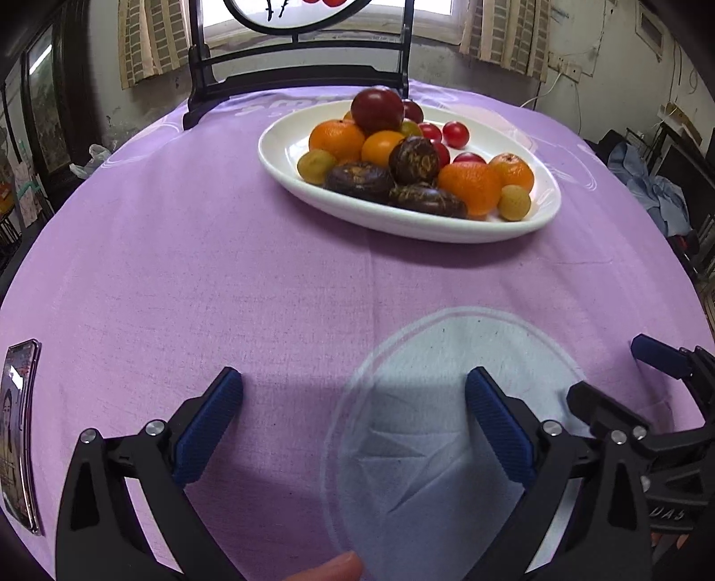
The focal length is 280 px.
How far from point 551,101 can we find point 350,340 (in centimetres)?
132.0

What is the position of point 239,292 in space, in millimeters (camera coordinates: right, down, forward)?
(-61, -1, 139)

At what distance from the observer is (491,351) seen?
124mm

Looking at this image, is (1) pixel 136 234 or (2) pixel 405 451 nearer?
(2) pixel 405 451

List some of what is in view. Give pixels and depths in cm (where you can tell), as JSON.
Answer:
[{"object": "white plate", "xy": [402, 224], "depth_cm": 12.6}, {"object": "pale circle", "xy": [447, 425], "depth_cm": 10.4}, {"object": "dark red plum", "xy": [376, 110], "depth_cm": 16.5}, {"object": "phone", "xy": [18, 429]}]

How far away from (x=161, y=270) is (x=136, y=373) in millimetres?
69

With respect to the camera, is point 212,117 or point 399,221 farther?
point 212,117

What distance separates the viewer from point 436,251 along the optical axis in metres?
0.162

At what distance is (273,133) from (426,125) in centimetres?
14.6

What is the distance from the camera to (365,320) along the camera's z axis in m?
0.133

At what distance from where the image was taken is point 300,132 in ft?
0.758

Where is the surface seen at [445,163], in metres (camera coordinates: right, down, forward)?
(0.070, -0.099, 0.183)

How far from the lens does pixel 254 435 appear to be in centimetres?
9.8

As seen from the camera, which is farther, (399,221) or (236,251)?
(236,251)

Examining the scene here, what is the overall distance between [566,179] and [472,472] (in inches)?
13.54

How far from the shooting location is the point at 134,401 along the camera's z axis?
98mm

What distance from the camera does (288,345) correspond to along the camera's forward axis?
0.123m

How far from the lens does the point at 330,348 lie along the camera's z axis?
0.406 feet
